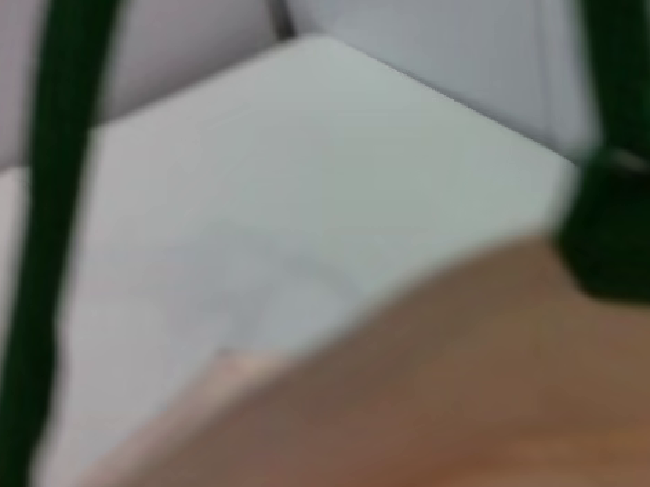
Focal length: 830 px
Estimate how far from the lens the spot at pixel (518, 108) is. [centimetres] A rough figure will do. 55 cm.
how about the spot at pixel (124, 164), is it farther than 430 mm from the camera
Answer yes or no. Yes.
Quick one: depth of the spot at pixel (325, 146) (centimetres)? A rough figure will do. 61 cm.
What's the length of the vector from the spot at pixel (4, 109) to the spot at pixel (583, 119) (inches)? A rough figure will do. 19 in.
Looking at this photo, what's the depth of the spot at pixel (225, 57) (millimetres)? 810 mm.
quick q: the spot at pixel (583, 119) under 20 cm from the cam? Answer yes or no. No.
